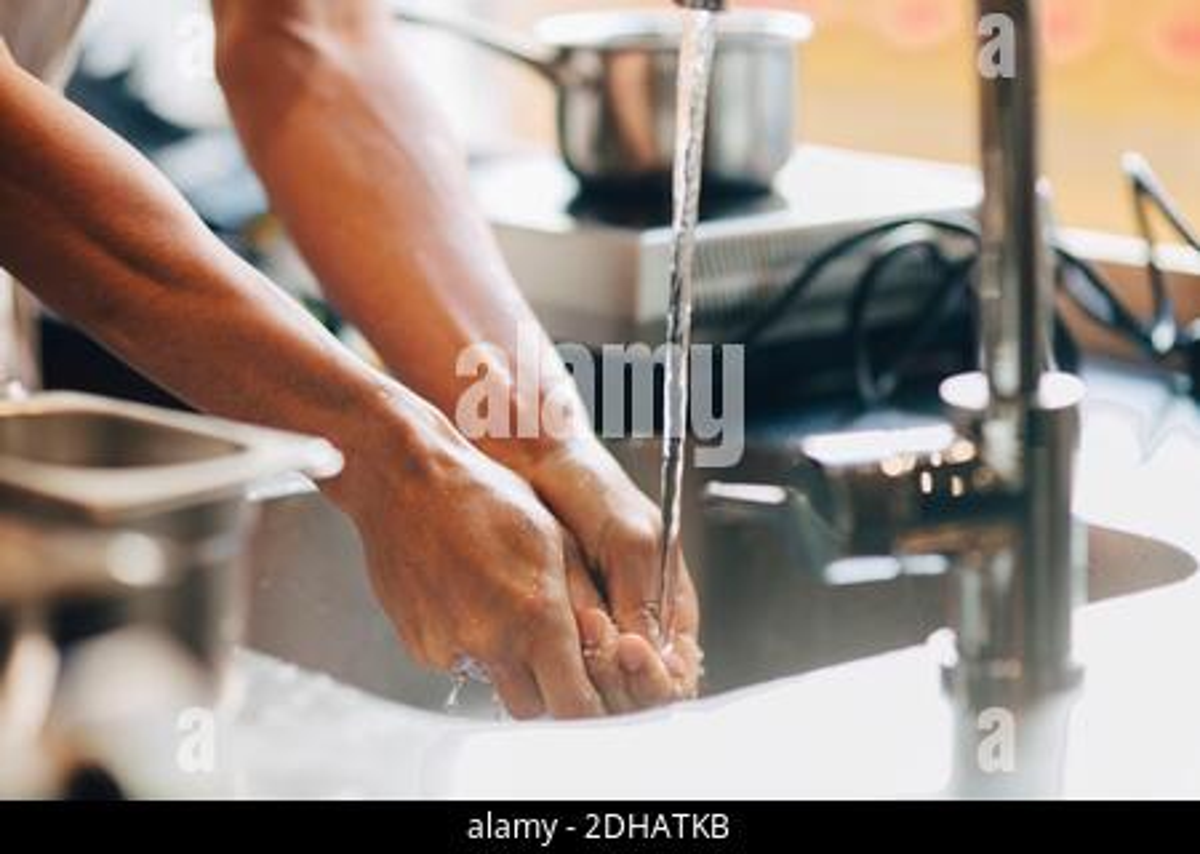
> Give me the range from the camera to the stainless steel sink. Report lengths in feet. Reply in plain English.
I'd estimate 5.1 feet.
